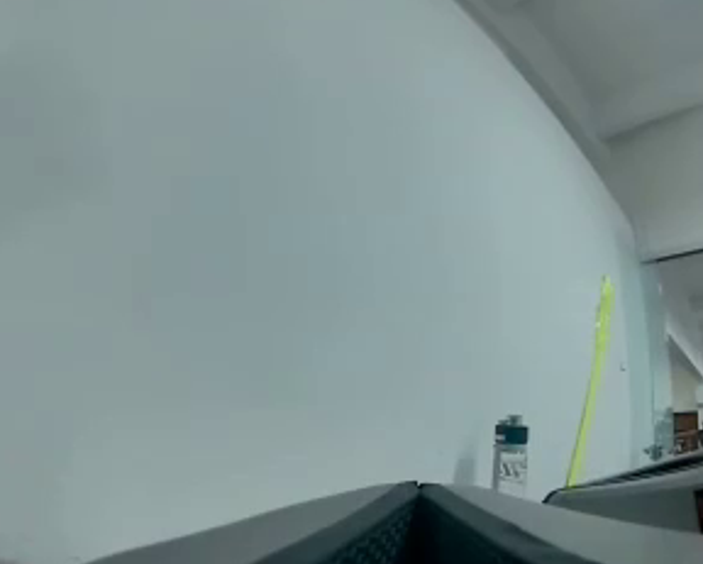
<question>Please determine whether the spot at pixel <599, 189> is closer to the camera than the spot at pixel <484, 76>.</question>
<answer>No.</answer>
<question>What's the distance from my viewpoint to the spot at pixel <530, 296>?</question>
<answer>Roughly 100.0 centimeters.</answer>
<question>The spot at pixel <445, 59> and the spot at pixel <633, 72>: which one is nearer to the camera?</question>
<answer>The spot at pixel <445, 59>.</answer>
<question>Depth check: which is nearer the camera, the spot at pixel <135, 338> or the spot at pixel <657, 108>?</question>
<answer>The spot at pixel <135, 338>.</answer>
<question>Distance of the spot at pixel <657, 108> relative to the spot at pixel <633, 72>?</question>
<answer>Roughly 41.5 centimeters.</answer>
